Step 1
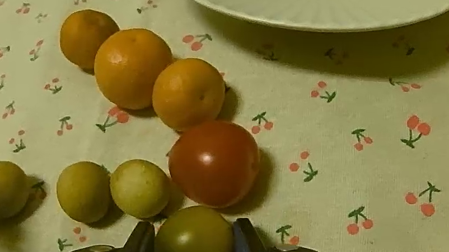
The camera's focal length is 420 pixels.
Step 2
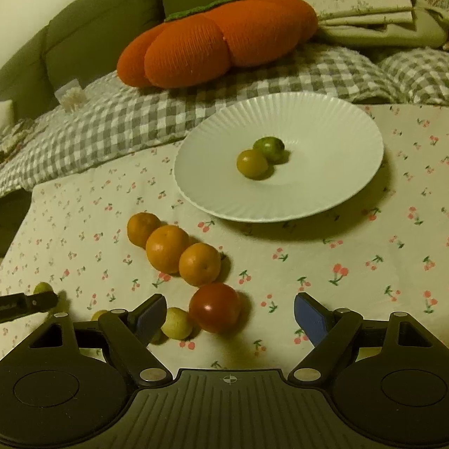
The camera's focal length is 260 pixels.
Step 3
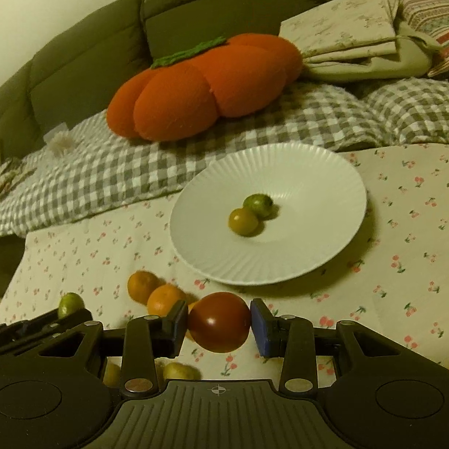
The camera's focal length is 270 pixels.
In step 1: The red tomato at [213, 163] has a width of 3.7 cm.
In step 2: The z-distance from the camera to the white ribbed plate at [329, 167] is 23.9 cm.
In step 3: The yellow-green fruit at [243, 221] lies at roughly 29.0 cm from the camera.
